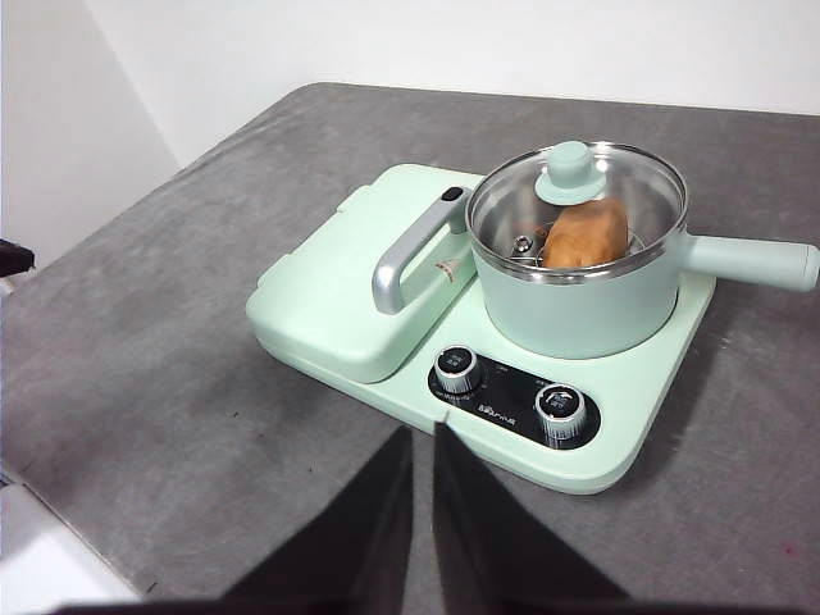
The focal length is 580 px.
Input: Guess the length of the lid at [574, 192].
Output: around 15.3 cm
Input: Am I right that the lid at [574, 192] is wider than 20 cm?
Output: no
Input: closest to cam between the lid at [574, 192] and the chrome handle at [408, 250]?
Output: the lid
